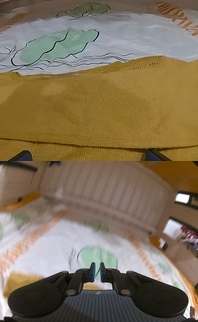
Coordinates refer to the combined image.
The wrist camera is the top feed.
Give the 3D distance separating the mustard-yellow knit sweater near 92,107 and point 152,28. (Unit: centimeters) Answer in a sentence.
My estimate is 41.6 cm.
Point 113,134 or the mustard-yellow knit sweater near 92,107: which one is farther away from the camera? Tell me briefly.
Farther: the mustard-yellow knit sweater near 92,107
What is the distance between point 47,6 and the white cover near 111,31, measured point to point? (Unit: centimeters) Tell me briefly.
Looks like 78.7 cm.
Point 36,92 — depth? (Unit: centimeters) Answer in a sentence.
Point 36,92 sits about 21.8 cm away.
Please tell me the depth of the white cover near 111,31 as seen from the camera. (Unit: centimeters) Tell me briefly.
48.6 cm or so.
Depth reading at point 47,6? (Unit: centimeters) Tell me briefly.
Estimated at 108.9 cm.
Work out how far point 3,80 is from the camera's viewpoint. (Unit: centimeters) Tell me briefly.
Roughly 28.4 cm.
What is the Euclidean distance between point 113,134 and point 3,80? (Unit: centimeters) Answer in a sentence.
I'd say 23.1 cm.
